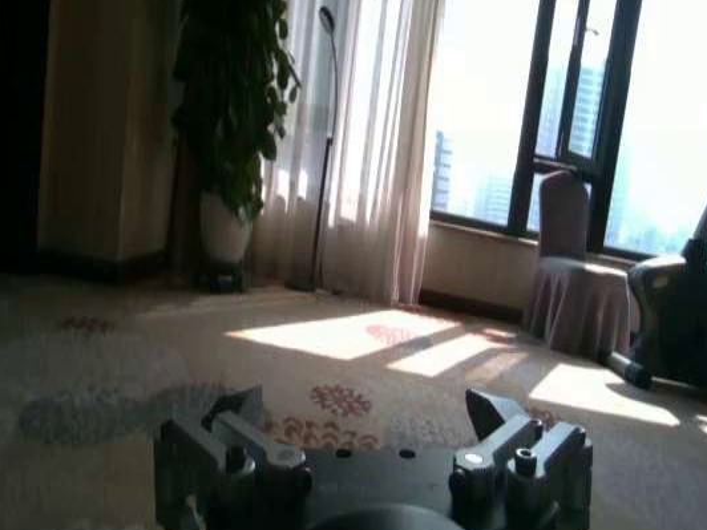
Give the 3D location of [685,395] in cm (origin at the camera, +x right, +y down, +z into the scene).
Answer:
(175.2, 51.6, 231.8)

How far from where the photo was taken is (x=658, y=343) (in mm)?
2410

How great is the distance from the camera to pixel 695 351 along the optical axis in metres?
2.411

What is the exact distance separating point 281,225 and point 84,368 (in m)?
1.786

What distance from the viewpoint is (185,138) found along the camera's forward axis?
2572 millimetres

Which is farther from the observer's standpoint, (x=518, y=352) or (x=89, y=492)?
(x=518, y=352)

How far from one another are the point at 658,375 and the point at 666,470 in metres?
1.151

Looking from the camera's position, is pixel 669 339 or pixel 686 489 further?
pixel 669 339

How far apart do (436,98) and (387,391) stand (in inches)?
76.60

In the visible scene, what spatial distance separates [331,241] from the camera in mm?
3079

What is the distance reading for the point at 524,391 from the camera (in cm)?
188.9

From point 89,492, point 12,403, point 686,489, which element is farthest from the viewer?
point 686,489

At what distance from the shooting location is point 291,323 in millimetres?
2178

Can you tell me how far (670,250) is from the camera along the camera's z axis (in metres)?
3.295

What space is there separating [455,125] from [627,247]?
149.7 cm

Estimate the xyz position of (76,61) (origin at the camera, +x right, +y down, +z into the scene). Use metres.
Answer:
(-1.414, -0.777, 2.135)

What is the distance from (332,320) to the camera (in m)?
2.353

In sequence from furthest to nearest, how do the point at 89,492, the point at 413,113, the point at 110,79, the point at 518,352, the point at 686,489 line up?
the point at 413,113 > the point at 518,352 > the point at 110,79 > the point at 686,489 > the point at 89,492

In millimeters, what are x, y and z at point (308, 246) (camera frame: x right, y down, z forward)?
(-321, -100, 3050)

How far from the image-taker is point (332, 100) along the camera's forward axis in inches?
116.77

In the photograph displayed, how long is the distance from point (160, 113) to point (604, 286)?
2.786 meters

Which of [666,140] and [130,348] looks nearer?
[130,348]

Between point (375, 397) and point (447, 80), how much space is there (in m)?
2.242
